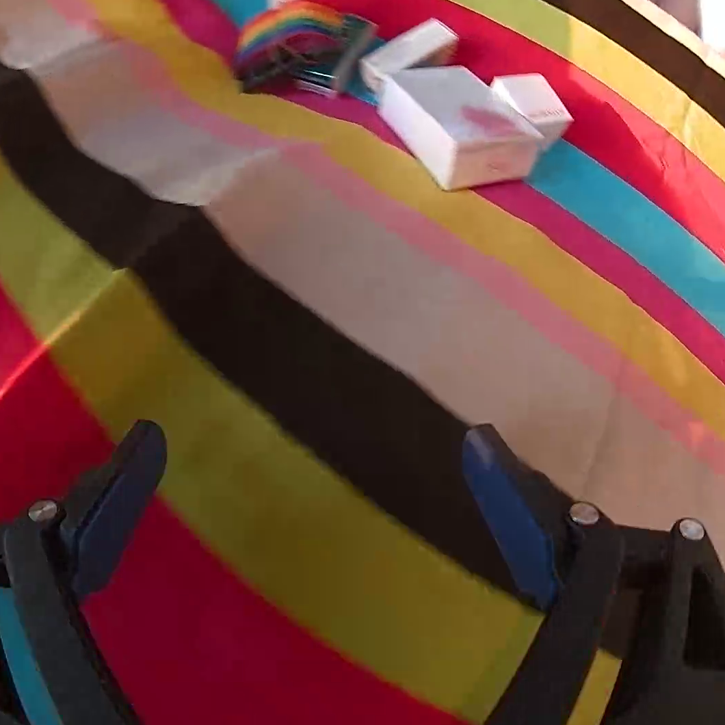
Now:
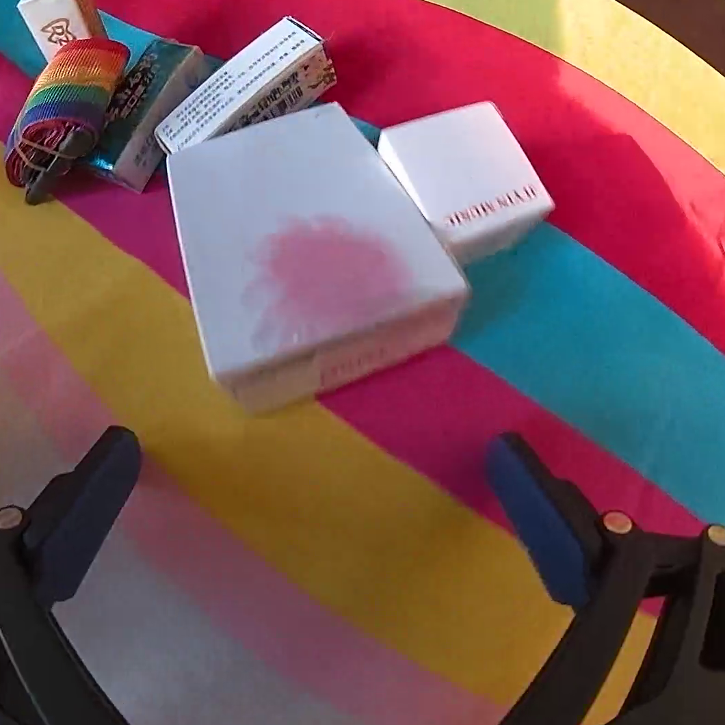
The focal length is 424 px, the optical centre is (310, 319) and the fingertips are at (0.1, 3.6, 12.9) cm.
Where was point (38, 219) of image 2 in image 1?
[257, 99]
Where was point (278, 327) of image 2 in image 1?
[475, 133]
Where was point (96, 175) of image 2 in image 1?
[303, 82]
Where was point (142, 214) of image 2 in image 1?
[344, 106]
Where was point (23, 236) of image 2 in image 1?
[249, 104]
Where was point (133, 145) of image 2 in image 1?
[343, 66]
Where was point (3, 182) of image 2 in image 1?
[222, 75]
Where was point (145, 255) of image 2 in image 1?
[357, 122]
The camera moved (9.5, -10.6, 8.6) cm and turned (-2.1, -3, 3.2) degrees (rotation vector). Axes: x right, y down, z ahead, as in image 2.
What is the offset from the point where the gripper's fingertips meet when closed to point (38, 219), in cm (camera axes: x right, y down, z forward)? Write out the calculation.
Match in image 1: (257, 99)
Lens distortion: too large to triangulate
Depth ≈ 14.8 cm
Right of the camera ≈ -11.5 cm
Down from the camera ≈ -4.2 cm
Offset = (right, down, depth) − fingertips = (-11.5, -4.2, 14.8) − (0.1, 3.6, 12.9) = (-11.6, -7.8, 1.9) cm
Between the fingers? no
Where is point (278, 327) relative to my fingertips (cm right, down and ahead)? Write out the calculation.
Match in image 1: (475, 133)
Lens distortion: too large to triangulate
Depth ≈ 9.7 cm
Right of the camera = (x − centre x) × depth / focal length = (278 − 310) × 9.7 / 424 = -0.7 cm
Down from the camera = (y − centre y) × depth / focal length = (327 − 319) × 9.7 / 424 = 0.2 cm
Offset = (right, down, depth) − fingertips = (-0.7, 0.2, 9.7) − (0.1, 3.6, 12.9) = (-0.8, -3.4, -3.2) cm
Between the fingers? no
